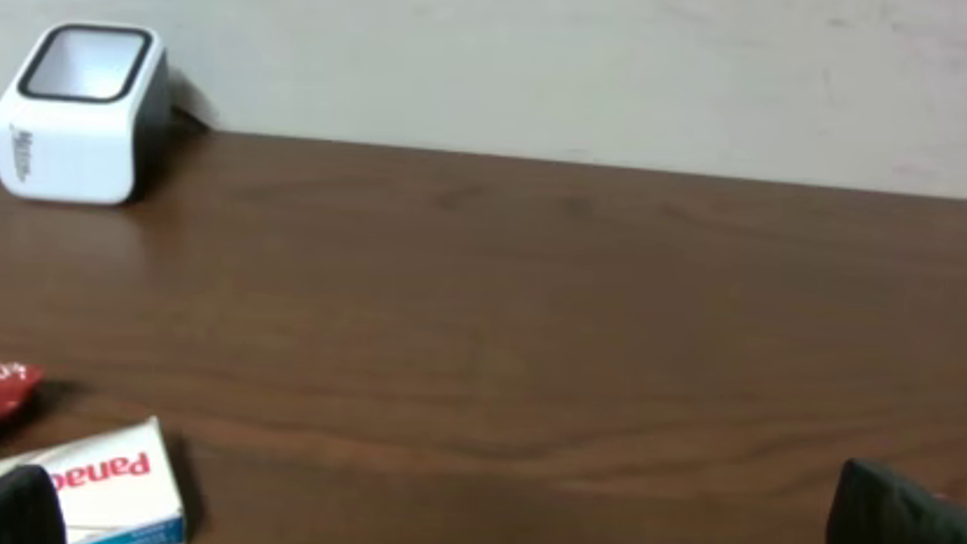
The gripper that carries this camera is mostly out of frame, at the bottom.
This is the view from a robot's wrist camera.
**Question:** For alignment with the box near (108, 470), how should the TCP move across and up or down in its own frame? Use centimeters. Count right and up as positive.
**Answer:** (-11.8, -10.9)

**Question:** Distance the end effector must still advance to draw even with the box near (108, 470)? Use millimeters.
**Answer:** 140

